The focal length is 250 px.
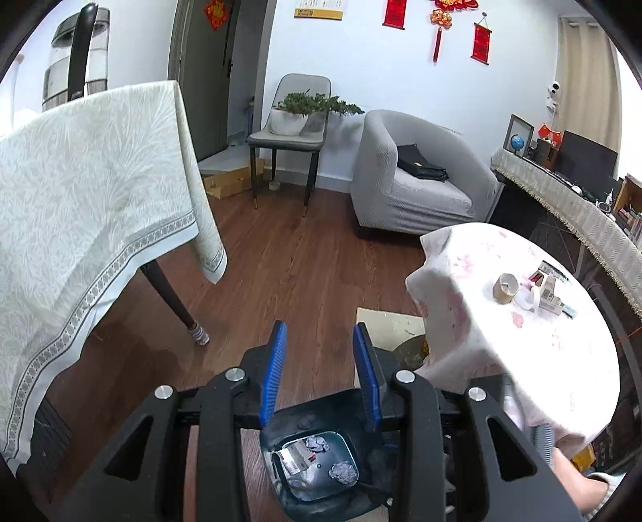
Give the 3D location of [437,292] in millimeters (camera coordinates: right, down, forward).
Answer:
(164, 37, 314)

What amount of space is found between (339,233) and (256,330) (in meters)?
0.720

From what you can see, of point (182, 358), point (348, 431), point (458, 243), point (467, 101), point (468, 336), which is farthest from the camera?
point (467, 101)

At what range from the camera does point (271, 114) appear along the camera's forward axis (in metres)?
1.169

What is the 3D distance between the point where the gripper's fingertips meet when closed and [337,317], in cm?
75.8

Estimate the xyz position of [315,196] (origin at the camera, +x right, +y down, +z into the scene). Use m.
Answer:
(-0.021, -0.468, 1.619)

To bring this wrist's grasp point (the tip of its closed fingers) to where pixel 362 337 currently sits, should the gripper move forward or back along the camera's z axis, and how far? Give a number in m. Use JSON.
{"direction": "back", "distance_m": 0.026}

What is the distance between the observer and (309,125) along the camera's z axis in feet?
4.430

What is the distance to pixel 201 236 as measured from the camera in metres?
0.453

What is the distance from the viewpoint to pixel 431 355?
1.078ft

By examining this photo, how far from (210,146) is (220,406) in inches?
106.46

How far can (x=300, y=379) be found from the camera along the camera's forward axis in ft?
2.202

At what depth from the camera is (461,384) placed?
234 millimetres

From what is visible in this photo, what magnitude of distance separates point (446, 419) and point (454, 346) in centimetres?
23.7

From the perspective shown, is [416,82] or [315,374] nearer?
[315,374]

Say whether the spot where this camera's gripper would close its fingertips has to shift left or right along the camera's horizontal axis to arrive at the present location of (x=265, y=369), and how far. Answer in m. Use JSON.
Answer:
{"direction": "left", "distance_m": 0.019}

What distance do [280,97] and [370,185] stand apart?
2.836 feet

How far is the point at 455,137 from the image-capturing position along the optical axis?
1.212 meters

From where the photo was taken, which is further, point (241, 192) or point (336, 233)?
point (241, 192)

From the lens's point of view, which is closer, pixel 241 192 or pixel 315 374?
pixel 315 374

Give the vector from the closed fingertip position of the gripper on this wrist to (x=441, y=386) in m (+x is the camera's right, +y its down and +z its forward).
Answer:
(0.156, 0.118, 0.128)

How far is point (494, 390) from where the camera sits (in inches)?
4.40

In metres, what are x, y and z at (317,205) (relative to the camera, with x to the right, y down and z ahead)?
(-0.005, -0.381, 1.520)

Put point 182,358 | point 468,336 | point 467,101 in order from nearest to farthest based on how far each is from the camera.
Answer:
1. point 468,336
2. point 182,358
3. point 467,101

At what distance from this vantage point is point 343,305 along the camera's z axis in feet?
3.000

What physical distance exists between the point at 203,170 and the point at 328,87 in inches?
49.79

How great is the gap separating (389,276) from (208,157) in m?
2.141
